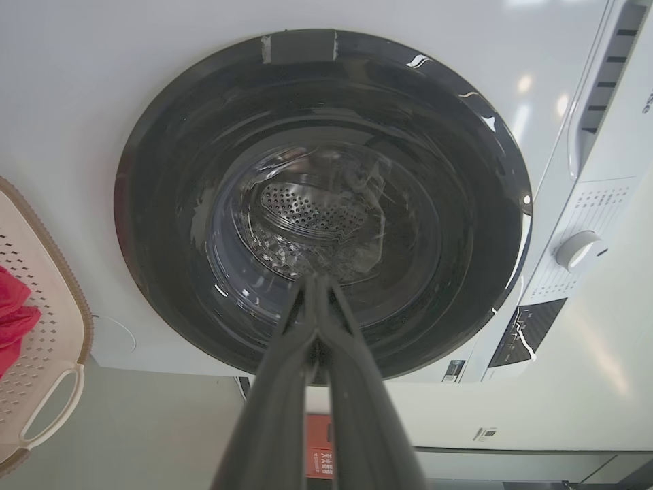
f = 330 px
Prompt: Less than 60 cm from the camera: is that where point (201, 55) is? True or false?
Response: True.

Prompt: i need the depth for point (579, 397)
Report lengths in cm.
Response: It's 81.1 cm away.

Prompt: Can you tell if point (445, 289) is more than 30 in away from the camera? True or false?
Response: False.

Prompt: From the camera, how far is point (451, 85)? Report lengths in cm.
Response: Roughly 31.3 cm from the viewpoint.

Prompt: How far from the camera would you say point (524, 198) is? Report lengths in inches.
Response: Around 14.7 in.

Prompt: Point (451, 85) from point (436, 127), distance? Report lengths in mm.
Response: I get 40 mm.

